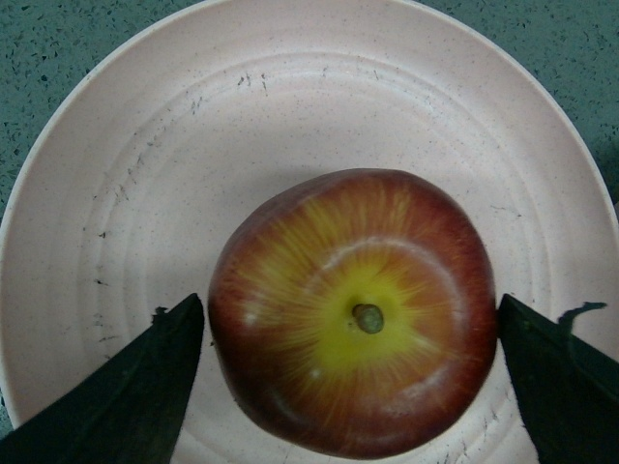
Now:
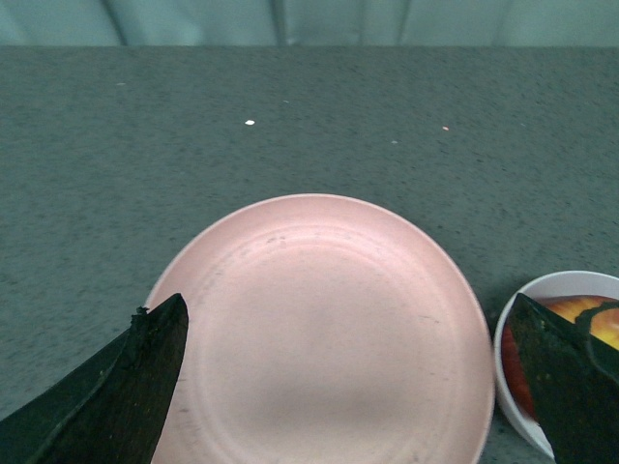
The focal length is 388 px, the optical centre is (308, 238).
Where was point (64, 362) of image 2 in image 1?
out of view
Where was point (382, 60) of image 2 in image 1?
out of view
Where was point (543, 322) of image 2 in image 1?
on the gripper
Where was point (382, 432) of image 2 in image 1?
hidden
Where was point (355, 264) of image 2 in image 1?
[389, 124]
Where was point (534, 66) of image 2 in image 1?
out of view
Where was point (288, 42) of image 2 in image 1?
out of view
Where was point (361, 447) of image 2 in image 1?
hidden
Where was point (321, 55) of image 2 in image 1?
out of view
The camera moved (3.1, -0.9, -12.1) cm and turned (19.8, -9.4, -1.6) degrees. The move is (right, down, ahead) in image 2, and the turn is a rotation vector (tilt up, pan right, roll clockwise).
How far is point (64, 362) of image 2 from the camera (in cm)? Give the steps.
Match in image 1: out of view, so can't triangulate
Depth by eye ≈ 27.1 cm
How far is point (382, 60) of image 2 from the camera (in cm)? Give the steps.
Match in image 1: out of view, so can't triangulate
Depth by eye ≈ 42.9 cm
